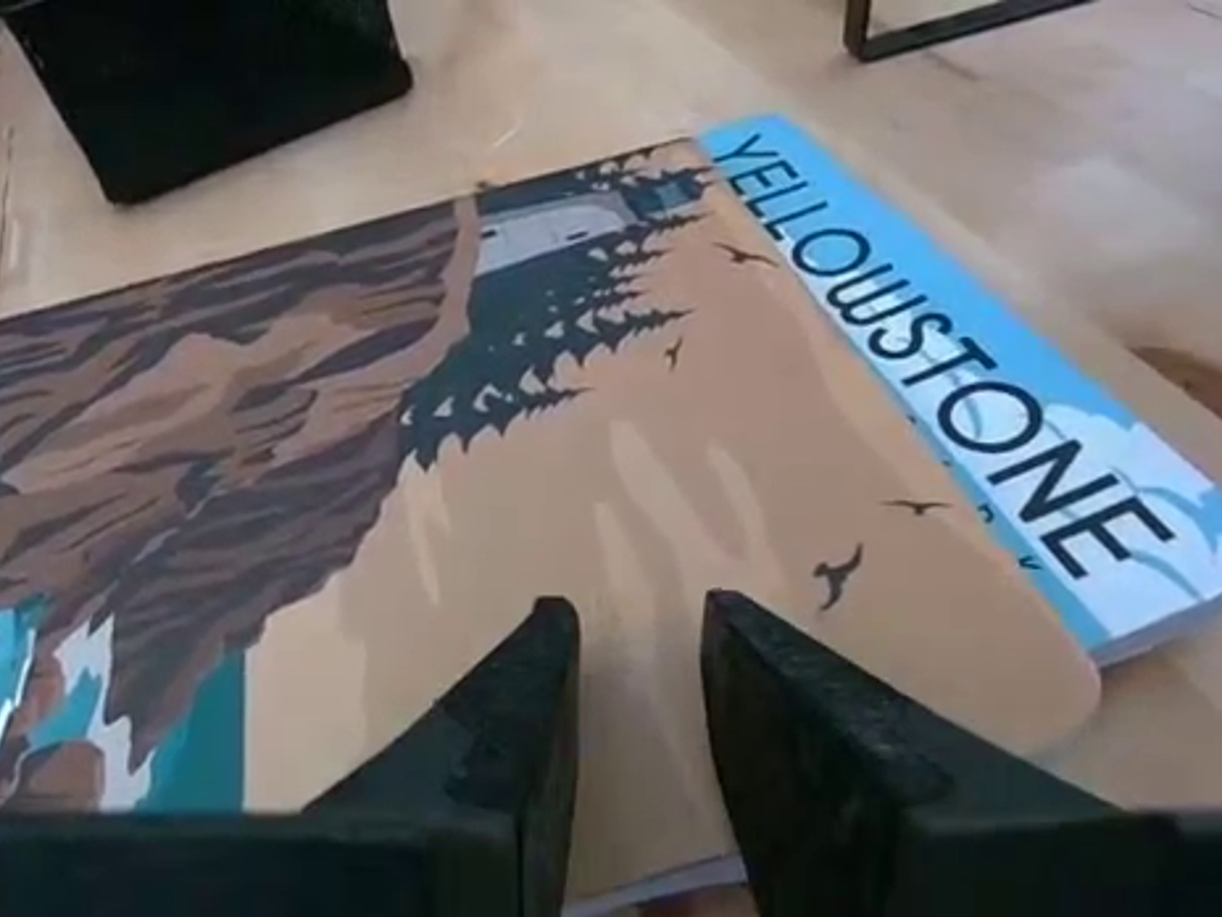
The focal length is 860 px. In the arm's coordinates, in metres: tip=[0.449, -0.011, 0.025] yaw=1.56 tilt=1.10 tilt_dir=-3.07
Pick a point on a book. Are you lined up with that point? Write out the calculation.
Book: pixel (140, 528)
Going straight down, the gripper lands at: (646, 652)
Offset right in the picture ≈ -0.083 m
Offset up in the picture ≈ 0.031 m
Picture right, in the arm's axes = (cos(yaw), sin(yaw)) = (cos(1.56), sin(1.56)) = (0.011, 1.000)
Picture up, in the arm's axes = (-sin(yaw), cos(yaw)) = (-1.000, 0.011)
Move = offset right · picture right + offset up · picture up = -0.083 · (0.011, 1.000) + 0.031 · (-1.000, 0.011) = (-0.032, -0.083) m
Goal = tip + move = (0.449, -0.011) + (-0.032, -0.083) = (0.417, -0.094) m
Length of the move = √((-0.032)² + (-0.083)²) = 0.089 m
Lined up (within 0.02 m)? 0.089 ≥ 0.02, so no
